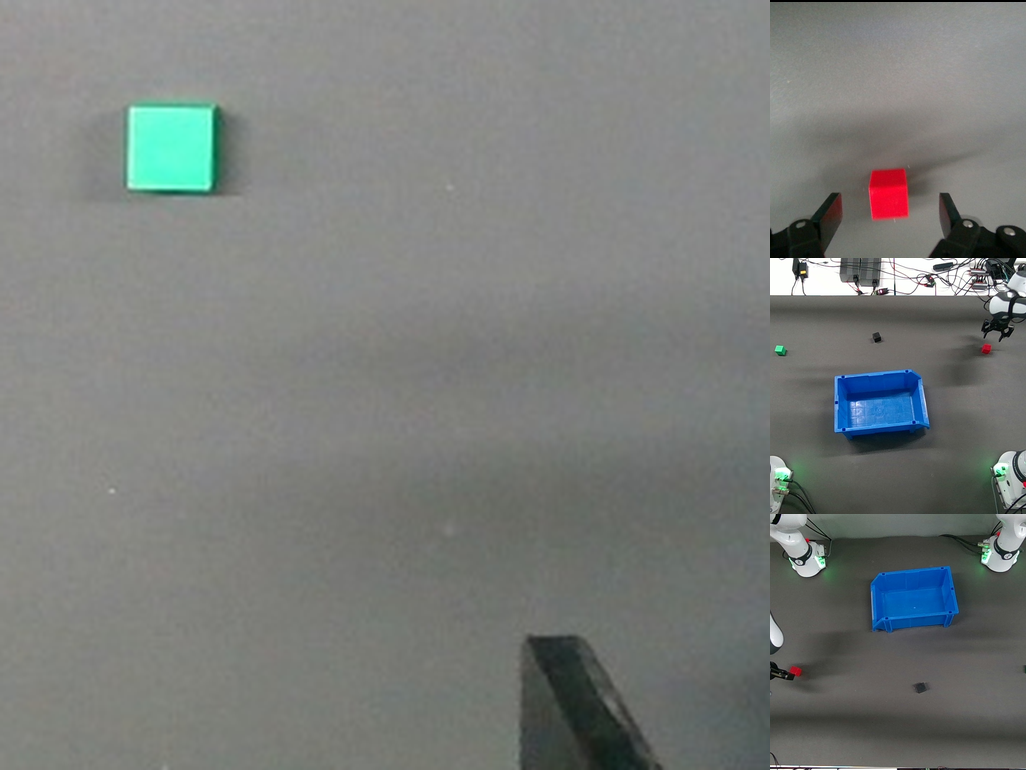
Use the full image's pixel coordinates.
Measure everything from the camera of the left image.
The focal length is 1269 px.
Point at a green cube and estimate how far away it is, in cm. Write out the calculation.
Pixel: (171, 144)
Opposite edges: (129, 146), (216, 146)
Size in pixels = 216 − 129 = 87 px
Actual size ≈ 3.8 cm
Depth = focal length × actual size ÷ size in pixels = 1269 × 3.8 ÷ 87 = 55.4 cm
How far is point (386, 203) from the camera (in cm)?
56.8
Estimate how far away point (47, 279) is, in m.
0.580
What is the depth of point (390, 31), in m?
0.555
